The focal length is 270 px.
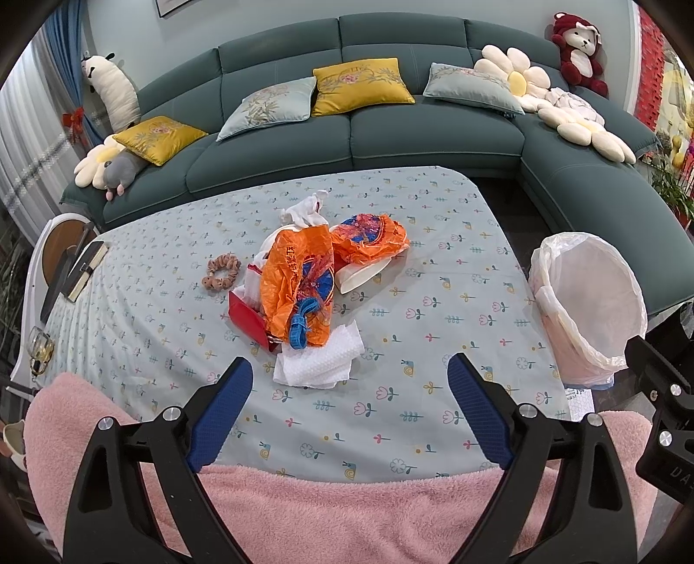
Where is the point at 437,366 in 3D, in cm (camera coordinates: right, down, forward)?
(10.3, 9.7, 28.5)

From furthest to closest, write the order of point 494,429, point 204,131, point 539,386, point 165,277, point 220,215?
point 204,131 → point 220,215 → point 165,277 → point 539,386 → point 494,429

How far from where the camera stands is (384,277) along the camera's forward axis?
0.375 meters

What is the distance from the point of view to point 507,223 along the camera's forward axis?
3.327 feet

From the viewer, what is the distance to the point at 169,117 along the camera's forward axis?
1138mm

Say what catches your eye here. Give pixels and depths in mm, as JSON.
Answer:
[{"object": "teal sofa", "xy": [434, 135], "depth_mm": 818}, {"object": "red box", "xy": [247, 319], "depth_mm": 326}, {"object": "pale blue cloth", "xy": [434, 278], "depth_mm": 361}]

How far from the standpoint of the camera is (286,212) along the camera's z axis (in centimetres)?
45.6

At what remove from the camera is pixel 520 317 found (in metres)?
0.301

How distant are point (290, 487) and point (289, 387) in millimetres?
121

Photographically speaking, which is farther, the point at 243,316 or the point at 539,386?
the point at 243,316

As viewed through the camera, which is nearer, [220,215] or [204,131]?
[220,215]

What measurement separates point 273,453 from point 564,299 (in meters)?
0.590

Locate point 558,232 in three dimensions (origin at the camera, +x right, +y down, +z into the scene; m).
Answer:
(0.719, -0.171, 0.696)

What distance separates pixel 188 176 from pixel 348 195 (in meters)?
0.846

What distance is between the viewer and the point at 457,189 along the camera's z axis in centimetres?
48.2

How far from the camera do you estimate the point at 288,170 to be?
0.905 metres

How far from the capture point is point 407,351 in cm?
30.3

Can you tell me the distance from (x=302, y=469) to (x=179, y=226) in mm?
579
